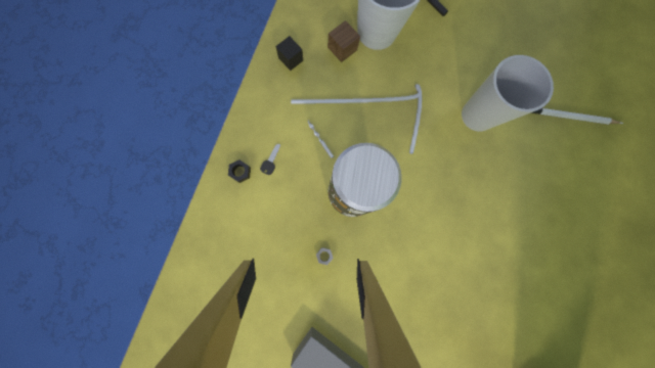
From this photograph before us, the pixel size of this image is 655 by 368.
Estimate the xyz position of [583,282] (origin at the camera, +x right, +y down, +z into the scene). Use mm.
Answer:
(340, 131, 377)

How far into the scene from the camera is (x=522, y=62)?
33.1 centimetres

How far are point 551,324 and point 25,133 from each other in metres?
1.62

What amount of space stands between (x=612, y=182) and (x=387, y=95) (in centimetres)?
33.9

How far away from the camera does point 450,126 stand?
1.331ft

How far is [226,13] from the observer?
1166 mm

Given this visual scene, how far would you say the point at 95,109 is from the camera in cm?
108.3

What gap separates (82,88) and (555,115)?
146.7cm

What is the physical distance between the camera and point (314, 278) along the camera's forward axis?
36.6cm

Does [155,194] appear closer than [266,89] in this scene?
No

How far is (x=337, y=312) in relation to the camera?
0.36 metres

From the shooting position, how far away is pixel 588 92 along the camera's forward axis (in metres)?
0.42

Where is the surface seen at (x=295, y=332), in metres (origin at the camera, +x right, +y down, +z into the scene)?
(-0.040, 0.186, 0.355)

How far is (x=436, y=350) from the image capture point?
358 mm

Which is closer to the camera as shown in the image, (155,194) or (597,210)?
(597,210)

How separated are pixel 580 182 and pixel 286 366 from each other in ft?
1.53

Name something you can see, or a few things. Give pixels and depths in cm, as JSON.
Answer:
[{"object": "cup", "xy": [515, 87], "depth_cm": 36.2}, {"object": "nut", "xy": [324, 262], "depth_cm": 36.0}, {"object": "can", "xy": [363, 180], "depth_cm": 26.5}, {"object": "block", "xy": [290, 53], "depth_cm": 38.5}, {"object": "key", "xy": [269, 163], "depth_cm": 38.5}]
